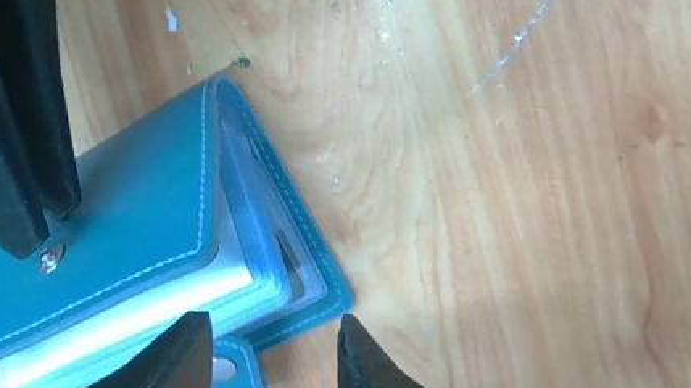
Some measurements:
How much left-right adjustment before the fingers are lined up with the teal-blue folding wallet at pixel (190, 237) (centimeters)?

left 1.7 centimeters

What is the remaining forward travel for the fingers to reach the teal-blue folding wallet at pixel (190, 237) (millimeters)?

17 millimeters

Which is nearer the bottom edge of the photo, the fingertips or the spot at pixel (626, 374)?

the spot at pixel (626, 374)

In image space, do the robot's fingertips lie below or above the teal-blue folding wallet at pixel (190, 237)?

below

